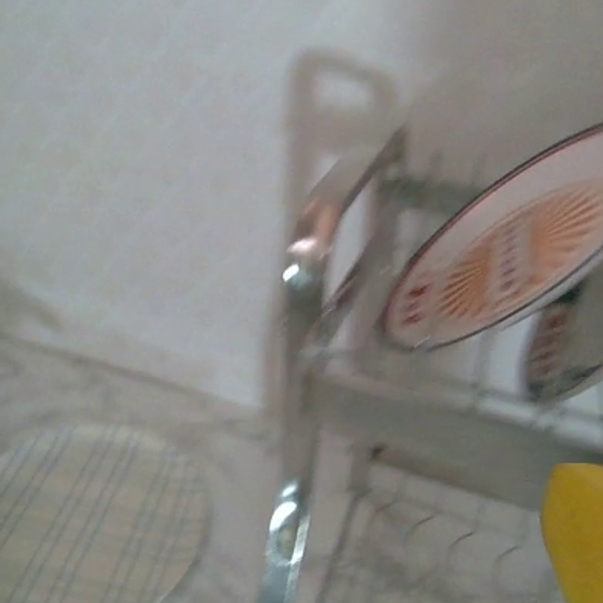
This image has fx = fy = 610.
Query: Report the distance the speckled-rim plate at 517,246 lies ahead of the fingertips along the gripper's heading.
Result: 0.238 meters.
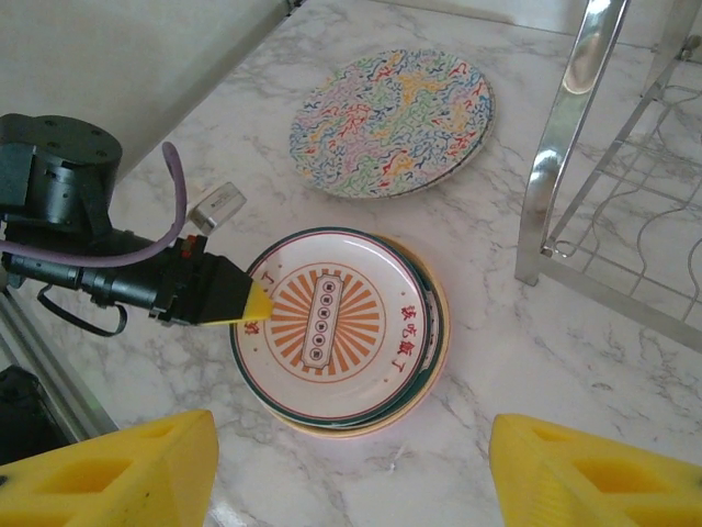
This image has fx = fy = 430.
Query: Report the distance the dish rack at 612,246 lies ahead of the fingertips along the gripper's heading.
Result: 0.306 meters.
